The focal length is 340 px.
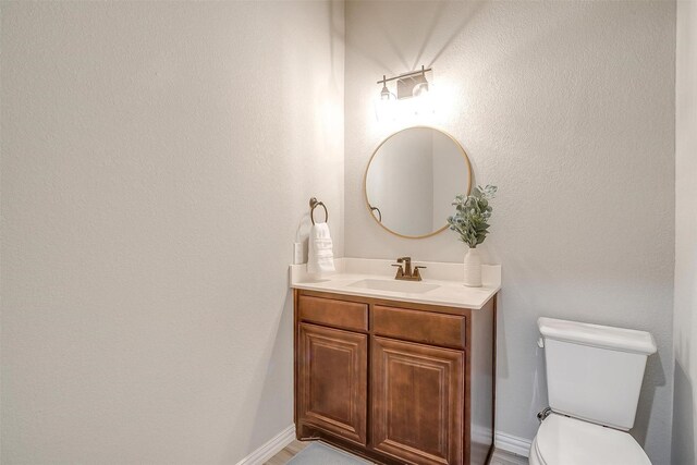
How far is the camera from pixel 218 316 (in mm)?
1521

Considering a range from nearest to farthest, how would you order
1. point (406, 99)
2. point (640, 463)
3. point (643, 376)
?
1. point (640, 463)
2. point (643, 376)
3. point (406, 99)

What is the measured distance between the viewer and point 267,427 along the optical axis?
69.7 inches

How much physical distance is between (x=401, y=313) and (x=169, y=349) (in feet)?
3.25

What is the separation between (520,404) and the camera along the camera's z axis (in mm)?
1831

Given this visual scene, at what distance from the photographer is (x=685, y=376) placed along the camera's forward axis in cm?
135

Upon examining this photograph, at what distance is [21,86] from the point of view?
3.11 feet

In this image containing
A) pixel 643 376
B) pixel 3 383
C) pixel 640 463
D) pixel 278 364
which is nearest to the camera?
pixel 3 383

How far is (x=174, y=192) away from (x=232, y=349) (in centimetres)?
76

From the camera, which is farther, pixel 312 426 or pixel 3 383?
pixel 312 426

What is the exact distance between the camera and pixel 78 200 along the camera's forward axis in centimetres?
107

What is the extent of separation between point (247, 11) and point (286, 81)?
367 millimetres

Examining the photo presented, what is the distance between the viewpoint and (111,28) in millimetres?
1139

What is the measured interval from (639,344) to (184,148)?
2.02 meters

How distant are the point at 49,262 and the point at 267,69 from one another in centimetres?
130

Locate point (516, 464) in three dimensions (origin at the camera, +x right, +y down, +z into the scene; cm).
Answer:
(87, 120, 175)

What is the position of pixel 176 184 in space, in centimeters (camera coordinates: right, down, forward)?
(-69, -19, 135)

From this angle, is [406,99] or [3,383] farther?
[406,99]

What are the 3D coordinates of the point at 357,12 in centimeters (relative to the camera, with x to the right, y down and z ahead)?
(6, -154, 237)

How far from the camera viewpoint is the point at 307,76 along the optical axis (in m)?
2.06

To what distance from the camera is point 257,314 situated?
1.72 m

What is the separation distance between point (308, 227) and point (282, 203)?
0.91ft

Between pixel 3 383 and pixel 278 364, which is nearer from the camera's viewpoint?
pixel 3 383
